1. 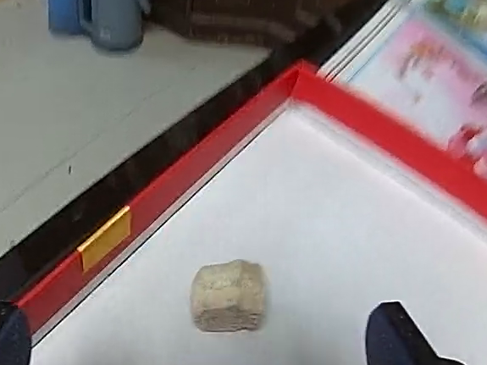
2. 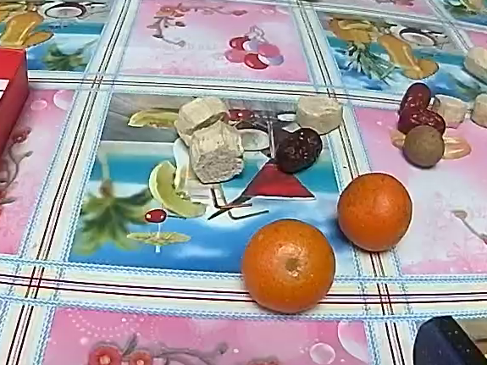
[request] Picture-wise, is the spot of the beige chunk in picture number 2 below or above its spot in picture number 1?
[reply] above
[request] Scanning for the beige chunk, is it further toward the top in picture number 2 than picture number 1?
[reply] yes
